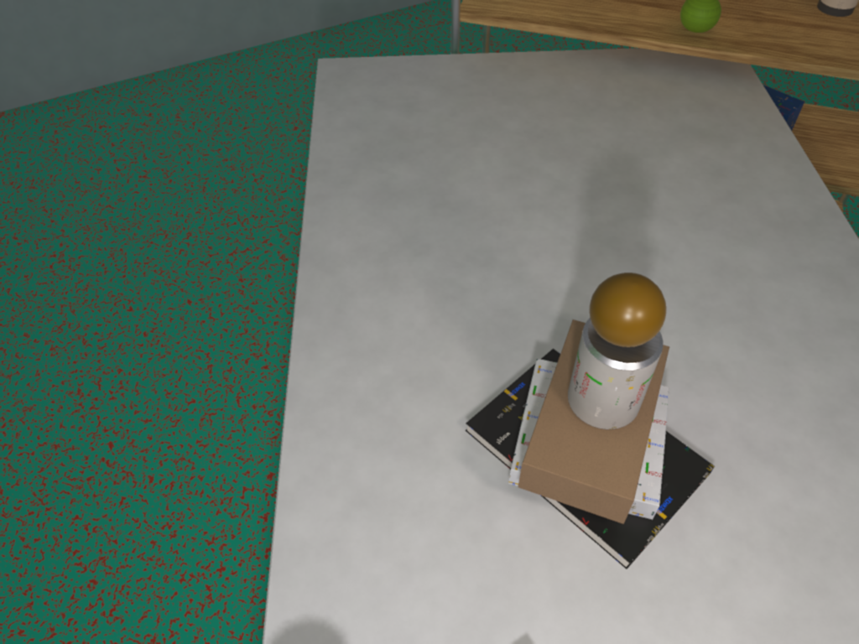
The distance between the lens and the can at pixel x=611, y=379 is 66.8 centimetres.
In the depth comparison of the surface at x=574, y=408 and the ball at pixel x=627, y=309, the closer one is the ball at pixel x=627, y=309.
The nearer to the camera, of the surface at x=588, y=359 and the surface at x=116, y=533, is the surface at x=588, y=359.
